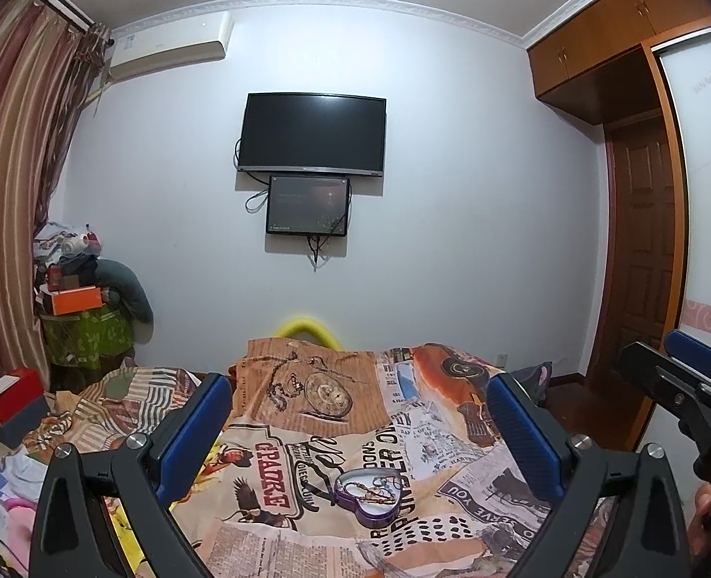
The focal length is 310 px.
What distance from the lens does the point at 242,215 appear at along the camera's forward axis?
1.478 metres

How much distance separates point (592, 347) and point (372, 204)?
6.321ft

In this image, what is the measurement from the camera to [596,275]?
1.785 metres

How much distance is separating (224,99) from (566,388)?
117.09 inches

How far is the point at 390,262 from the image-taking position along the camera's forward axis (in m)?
1.603

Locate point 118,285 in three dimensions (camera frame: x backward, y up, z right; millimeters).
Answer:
(-1216, 16, -1207)

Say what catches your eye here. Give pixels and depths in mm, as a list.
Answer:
- newspaper-print bedspread (269, 540): 274 mm

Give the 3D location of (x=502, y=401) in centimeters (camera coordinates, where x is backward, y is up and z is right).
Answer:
(-10.2, -4.3, 5.6)

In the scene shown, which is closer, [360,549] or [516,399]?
[516,399]

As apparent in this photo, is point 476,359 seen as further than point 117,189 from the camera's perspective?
No

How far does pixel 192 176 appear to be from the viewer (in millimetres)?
1407

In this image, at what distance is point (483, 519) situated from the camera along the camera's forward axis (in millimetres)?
294

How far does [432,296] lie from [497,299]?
0.434 m

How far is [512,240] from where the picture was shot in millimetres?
1665

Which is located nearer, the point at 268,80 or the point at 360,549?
the point at 360,549

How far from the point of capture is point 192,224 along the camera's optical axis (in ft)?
4.754

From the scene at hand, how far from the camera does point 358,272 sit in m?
1.593

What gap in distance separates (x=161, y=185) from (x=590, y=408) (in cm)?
302.8
